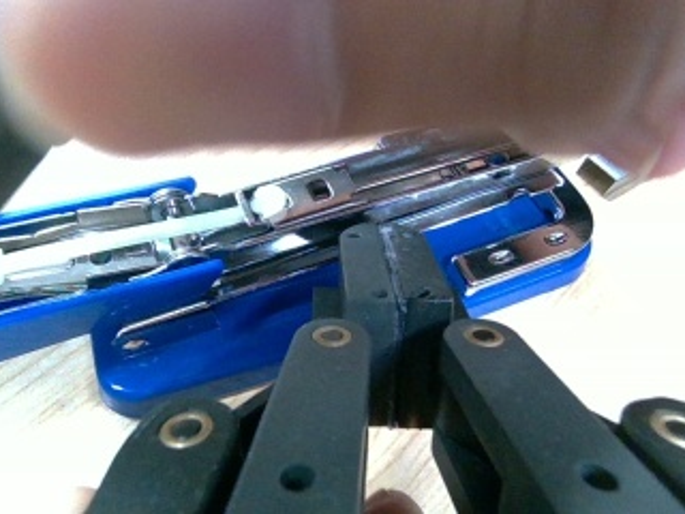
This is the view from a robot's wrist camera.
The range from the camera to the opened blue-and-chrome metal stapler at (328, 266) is ten centimetres.
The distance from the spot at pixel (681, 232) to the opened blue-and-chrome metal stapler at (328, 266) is twelve centimetres.
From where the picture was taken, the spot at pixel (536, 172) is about twelve centimetres away.
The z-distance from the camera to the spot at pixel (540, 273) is twelve centimetres.
